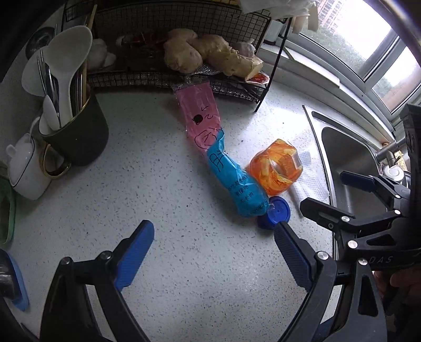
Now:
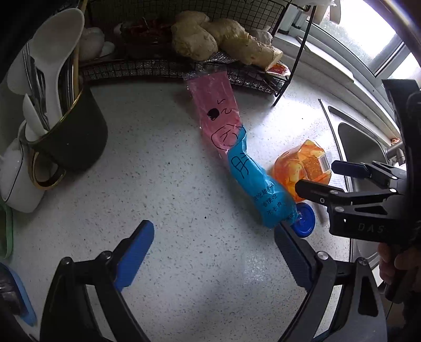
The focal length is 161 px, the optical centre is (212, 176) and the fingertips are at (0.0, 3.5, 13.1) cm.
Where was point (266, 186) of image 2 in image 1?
[238, 178]
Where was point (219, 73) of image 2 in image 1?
[203, 84]
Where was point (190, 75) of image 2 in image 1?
[179, 86]
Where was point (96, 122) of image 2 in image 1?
[100, 123]
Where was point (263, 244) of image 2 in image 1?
[240, 232]
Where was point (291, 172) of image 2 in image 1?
[262, 166]
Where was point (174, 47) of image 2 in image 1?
[165, 62]
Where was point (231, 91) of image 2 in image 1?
[214, 100]
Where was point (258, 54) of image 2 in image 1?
[238, 66]
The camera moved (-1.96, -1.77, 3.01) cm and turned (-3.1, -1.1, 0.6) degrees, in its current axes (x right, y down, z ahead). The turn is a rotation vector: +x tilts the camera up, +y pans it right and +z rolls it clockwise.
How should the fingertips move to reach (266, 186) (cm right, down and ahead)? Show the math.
Match in image 1: (238, 178)
Lens distortion: too large to triangulate
Estimated depth ≈ 15.5 cm
Right of the camera ≈ 5.4 cm
Down from the camera ≈ 1.0 cm
From the fingertips = (right, down, depth) - fingertips = (5.4, 1.0, 15.5) - (0.0, 3.5, 13.1) = (5.4, -2.5, 2.4) cm
Between the fingers? no
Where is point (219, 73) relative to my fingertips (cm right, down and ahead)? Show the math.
Match in image 1: (203, 84)
Lens distortion: too large to triangulate
Estimated depth ≈ 16.4 cm
Right of the camera ≈ 0.8 cm
Down from the camera ≈ -12.3 cm
From the fingertips = (right, down, depth) - fingertips = (0.8, -12.3, 16.4) - (0.0, 3.5, 13.1) = (0.8, -15.8, 3.3) cm
Between the fingers? no
